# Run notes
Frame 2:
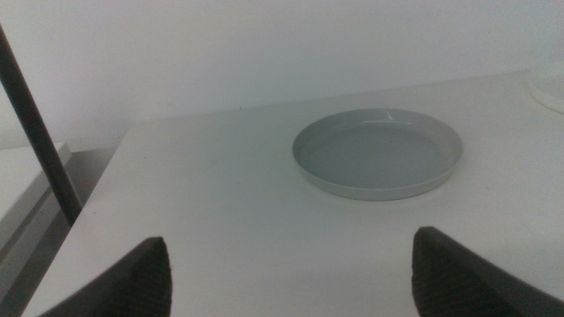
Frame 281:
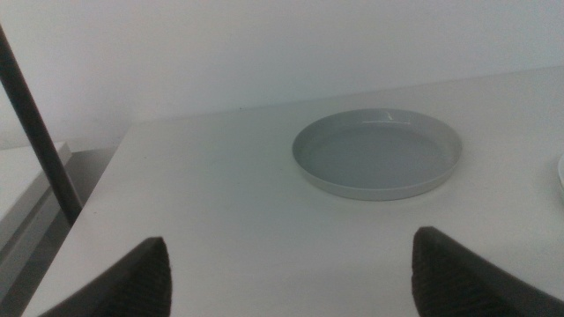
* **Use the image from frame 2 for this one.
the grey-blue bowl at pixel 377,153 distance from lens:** 48 cm
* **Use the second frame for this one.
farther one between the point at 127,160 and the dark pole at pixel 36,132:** the point at 127,160
